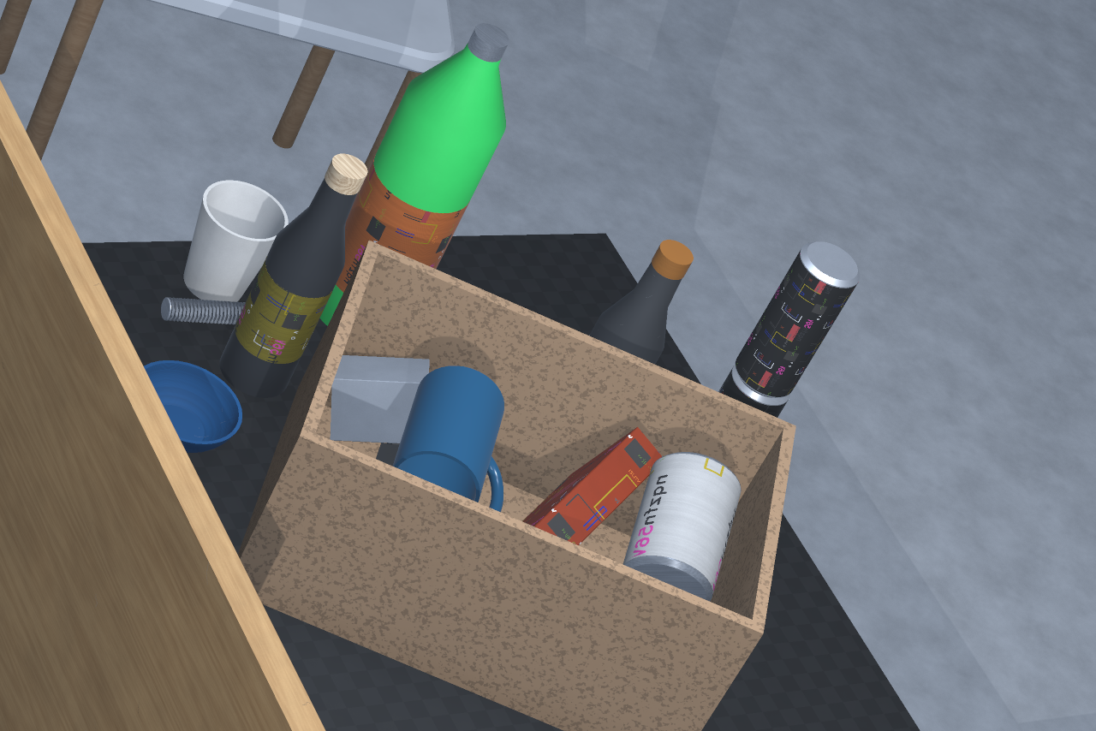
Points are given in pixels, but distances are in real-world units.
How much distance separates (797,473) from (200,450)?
1659 millimetres

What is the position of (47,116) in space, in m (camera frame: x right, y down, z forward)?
(-0.559, -0.278, 3.703)

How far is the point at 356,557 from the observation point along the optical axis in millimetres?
2517

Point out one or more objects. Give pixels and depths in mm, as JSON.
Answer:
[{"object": "mug", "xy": [455, 433], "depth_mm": 2530}, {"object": "block", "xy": [374, 397], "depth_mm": 2668}]

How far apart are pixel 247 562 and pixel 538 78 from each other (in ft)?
7.037

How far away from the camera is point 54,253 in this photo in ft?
6.600

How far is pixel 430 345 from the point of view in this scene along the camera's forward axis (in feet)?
8.865

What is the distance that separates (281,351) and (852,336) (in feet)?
6.069

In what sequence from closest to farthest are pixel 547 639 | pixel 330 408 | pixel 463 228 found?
pixel 547 639
pixel 330 408
pixel 463 228

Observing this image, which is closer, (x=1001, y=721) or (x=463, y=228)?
(x=1001, y=721)

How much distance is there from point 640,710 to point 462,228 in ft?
5.829

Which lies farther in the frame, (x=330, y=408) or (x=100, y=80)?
(x=100, y=80)

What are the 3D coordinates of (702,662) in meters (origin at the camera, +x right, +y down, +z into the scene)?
(0.118, 0.226, 2.526)

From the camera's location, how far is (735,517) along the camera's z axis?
273.2 centimetres

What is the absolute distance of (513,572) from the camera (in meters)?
2.502

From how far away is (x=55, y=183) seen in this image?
158.17 inches

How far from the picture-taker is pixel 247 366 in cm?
271.7

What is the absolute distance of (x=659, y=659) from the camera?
253.1 centimetres
